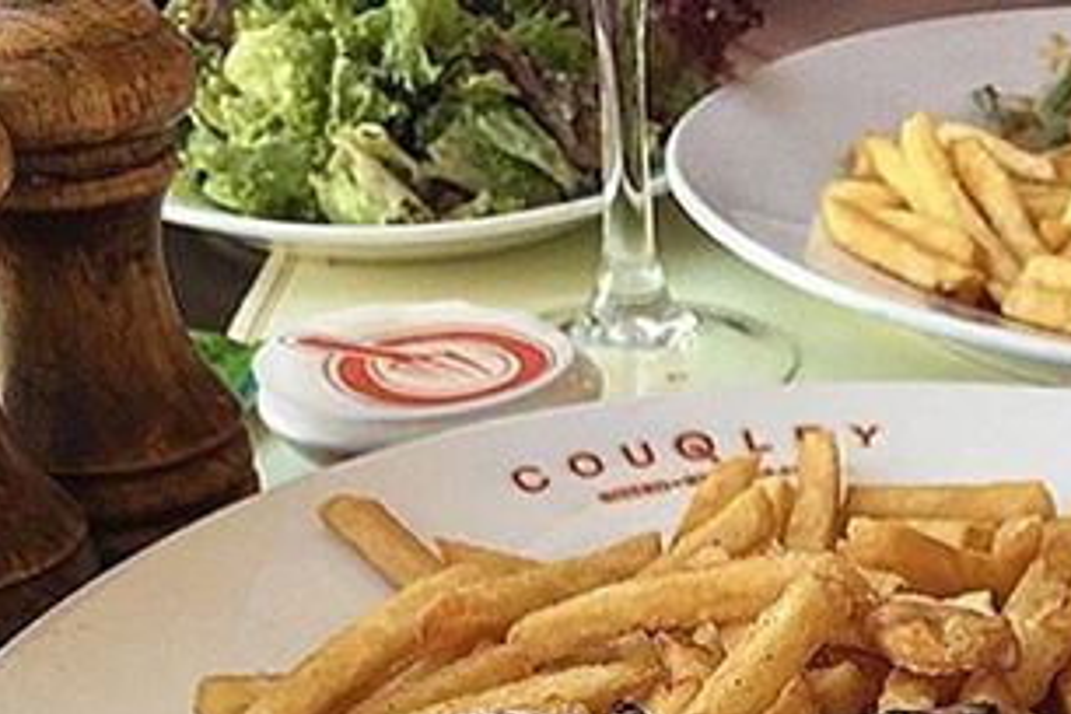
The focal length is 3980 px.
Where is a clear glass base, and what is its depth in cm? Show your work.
Position in the image: (684, 351)
Opposite edges: (572, 337), (796, 355)
Apparent size = √((796 − 572)² + (355 − 337)²) = 225 px
Real size ≈ 5.9 cm
Depth = focal length × real size / apparent size = 3980 × 5.9 / 225 = 104.4 cm
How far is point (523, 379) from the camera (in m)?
0.98
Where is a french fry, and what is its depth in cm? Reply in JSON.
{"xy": [498, 701], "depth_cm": 79.5}
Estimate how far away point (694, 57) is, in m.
1.23
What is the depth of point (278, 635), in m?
0.85
